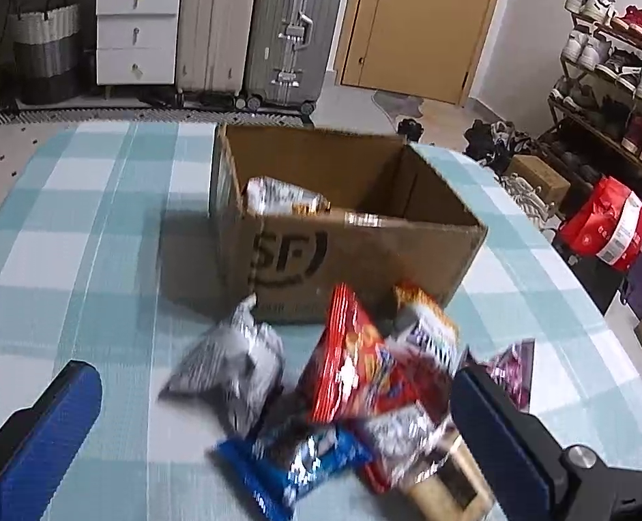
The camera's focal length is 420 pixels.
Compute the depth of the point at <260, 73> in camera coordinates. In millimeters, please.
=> Approximately 1833 millimeters.
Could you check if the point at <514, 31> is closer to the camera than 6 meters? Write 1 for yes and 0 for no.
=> 1
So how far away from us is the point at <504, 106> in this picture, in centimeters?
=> Approximately 253.8 centimeters.
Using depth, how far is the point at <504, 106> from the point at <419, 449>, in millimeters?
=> Approximately 2808 millimeters.
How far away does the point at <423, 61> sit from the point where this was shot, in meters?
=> Approximately 2.566 meters.
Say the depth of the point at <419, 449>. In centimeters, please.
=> Approximately 28.3 centimeters.
